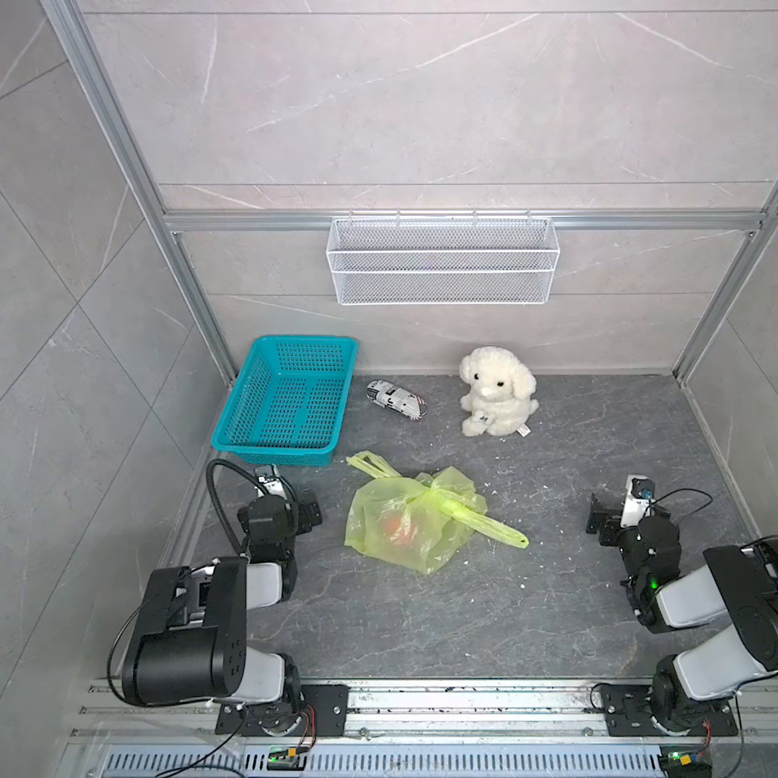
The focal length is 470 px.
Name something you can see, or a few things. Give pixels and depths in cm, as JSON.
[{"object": "yellow-green avocado plastic bag", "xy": [410, 524], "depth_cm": 79.4}, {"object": "teal plastic basket", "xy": [290, 400], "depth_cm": 117.1}, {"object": "white plush dog toy", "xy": [501, 390], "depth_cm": 96.9}, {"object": "newspaper print pouch", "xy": [400, 400], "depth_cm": 112.4}, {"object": "white wire mesh shelf", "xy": [368, 267], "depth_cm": 90.1}]
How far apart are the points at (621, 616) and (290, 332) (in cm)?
96.1
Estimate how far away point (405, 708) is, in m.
0.769
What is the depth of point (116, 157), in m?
0.822
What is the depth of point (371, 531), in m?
0.840
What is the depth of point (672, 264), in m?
1.028
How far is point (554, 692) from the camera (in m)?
0.783
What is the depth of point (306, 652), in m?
0.816
